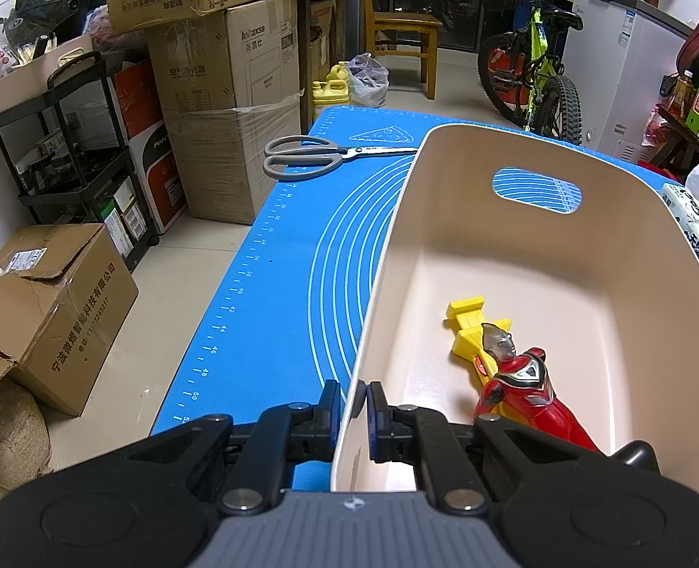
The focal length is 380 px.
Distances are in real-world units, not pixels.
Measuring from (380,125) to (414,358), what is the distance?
38.5 cm

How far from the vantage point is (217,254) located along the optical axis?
99.4cm

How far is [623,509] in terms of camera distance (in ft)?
0.14

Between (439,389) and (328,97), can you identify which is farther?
(328,97)

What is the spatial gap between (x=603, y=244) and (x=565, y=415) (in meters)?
0.18

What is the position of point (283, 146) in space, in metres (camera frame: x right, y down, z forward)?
(-0.087, -0.183, 0.473)

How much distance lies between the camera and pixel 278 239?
348mm

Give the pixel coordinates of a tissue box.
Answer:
[698,232]

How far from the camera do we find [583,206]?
27.5cm

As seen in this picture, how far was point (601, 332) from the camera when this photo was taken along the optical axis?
0.891ft

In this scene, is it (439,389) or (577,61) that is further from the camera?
(577,61)

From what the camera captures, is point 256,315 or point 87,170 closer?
point 256,315

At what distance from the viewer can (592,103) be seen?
1247 mm

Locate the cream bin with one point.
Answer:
(395, 232)

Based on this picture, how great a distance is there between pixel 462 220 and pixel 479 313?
8.8 cm

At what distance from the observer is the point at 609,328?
0.27 meters

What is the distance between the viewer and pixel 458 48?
2609mm

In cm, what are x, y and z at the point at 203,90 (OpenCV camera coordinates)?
(-35.1, -46.7, 77.9)

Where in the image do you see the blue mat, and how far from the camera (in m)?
(274, 293), 0.304 m

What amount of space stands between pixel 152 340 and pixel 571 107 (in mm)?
1108
